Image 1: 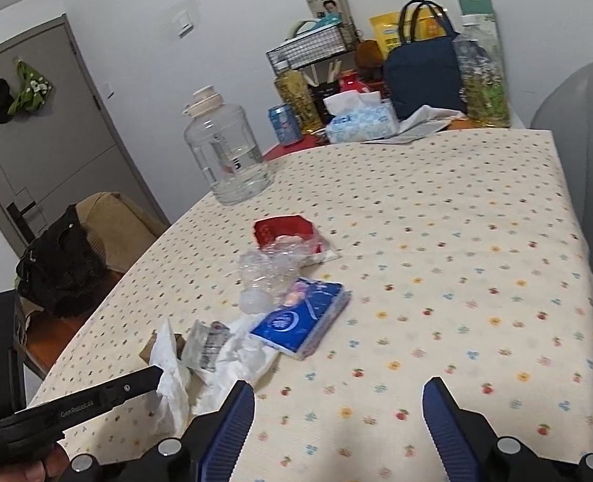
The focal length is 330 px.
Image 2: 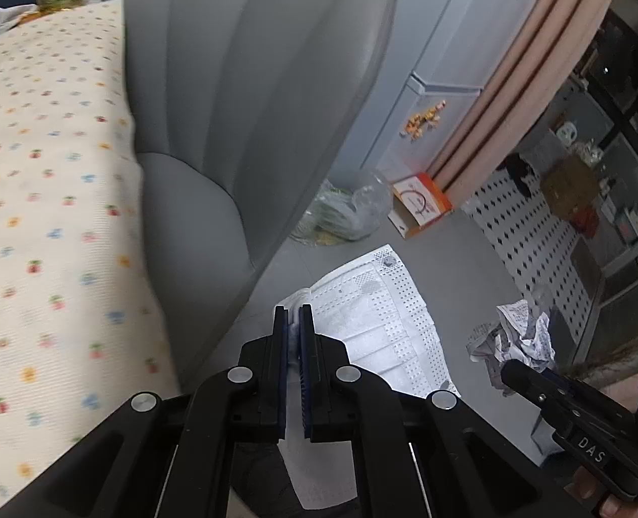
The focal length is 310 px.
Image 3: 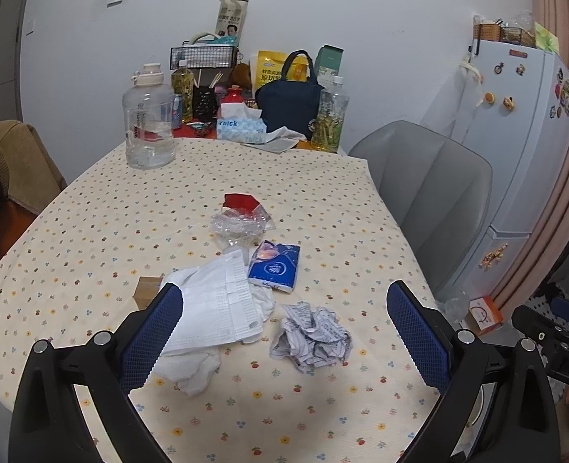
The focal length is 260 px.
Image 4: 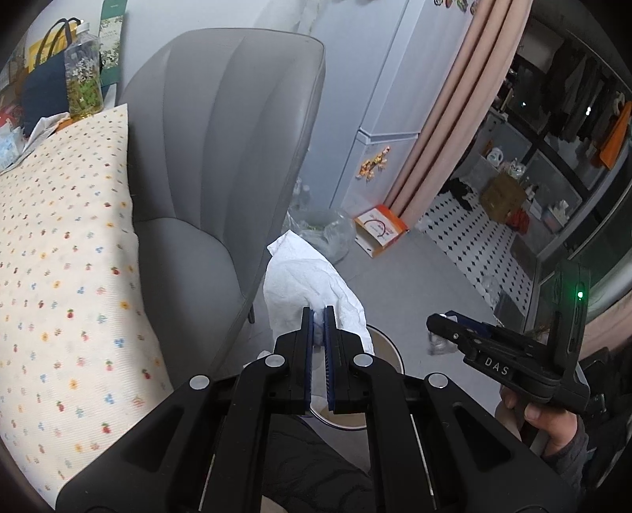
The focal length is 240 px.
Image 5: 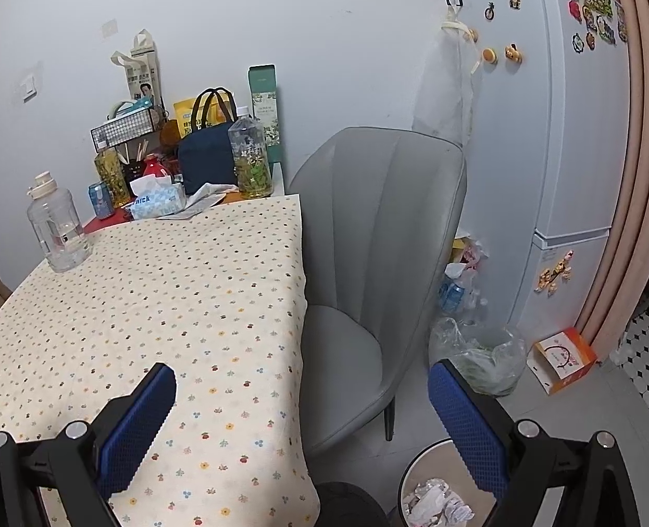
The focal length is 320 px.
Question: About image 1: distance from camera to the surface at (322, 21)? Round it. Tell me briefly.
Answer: 0.81 m.

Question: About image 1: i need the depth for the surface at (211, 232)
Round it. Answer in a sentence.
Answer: Its depth is about 0.53 m.

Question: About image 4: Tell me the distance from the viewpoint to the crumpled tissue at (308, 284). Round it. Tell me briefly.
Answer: 0.13 m.

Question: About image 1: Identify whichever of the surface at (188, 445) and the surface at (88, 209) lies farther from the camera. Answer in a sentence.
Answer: That's the surface at (88, 209).

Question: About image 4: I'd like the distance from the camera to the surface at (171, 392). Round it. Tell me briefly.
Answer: Around 0.14 m.

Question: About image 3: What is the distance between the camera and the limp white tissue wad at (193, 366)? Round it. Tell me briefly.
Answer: 0.19 m.

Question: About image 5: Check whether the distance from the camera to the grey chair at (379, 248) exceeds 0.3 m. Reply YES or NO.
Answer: YES

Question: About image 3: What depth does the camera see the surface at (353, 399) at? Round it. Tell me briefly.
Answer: About 0.20 m from the camera.

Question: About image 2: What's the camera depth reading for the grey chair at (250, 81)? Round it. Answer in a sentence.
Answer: The depth is 0.37 m.

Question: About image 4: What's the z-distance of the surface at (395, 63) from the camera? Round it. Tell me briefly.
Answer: Approximately 0.55 m.

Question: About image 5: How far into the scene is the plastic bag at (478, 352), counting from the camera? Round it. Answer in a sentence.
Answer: I'd estimate 0.96 m.

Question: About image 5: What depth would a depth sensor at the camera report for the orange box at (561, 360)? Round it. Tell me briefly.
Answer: Somewhere near 0.95 m.

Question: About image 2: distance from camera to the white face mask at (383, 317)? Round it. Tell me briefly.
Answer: Looks like 0.14 m.

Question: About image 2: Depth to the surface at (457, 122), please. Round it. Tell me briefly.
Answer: Close to 1.05 m.

